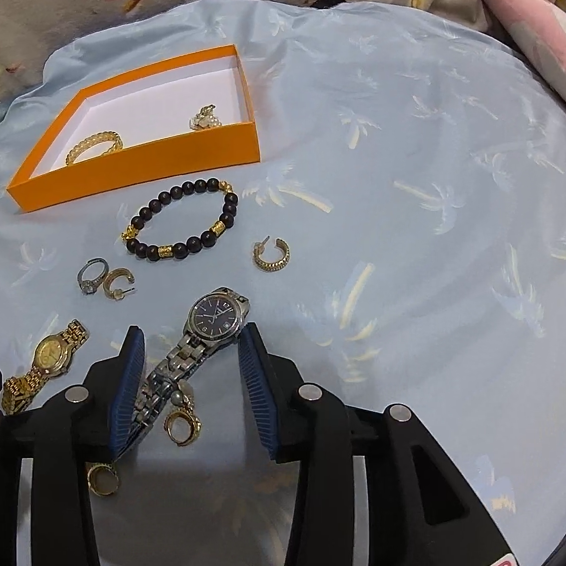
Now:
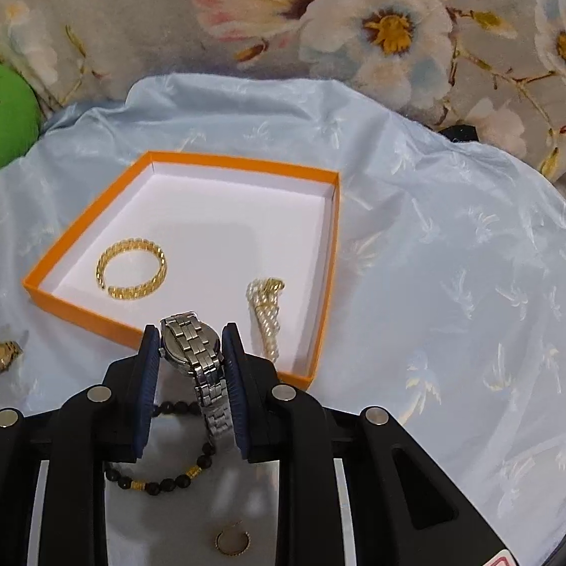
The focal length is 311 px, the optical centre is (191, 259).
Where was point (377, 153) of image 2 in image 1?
[257, 27]
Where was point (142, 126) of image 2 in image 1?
[65, 88]
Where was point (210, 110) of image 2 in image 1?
[116, 54]
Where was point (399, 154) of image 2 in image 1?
[275, 23]
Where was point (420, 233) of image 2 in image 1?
[310, 58]
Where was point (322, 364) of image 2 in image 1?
[267, 131]
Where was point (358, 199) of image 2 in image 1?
[253, 58]
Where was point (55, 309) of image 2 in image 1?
[43, 192]
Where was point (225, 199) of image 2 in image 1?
[151, 94]
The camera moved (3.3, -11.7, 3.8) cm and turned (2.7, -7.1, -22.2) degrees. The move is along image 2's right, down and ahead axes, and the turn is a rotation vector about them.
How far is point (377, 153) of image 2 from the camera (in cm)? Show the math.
Same point in image 1: (257, 27)
Lens distortion: too large to triangulate
Estimated depth ≈ 27.8 cm
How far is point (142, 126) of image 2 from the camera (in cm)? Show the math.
Same point in image 1: (65, 88)
Lens distortion: too large to triangulate
Estimated depth ≈ 41.9 cm
